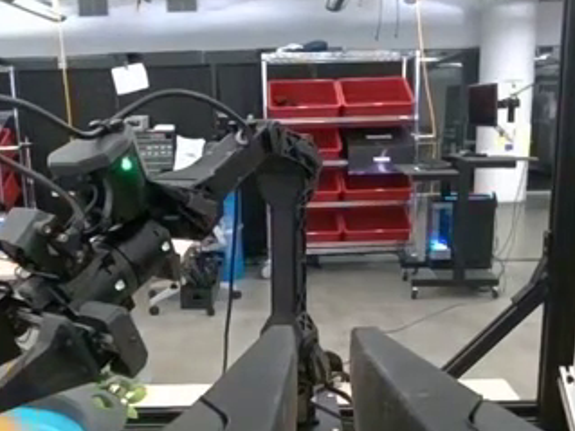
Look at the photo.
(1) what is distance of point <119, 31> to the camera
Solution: 5.14 m
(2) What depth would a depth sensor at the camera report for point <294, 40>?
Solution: 5.17 m
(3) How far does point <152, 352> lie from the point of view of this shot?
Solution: 3.25 m
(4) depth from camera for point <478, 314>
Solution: 3.79 m
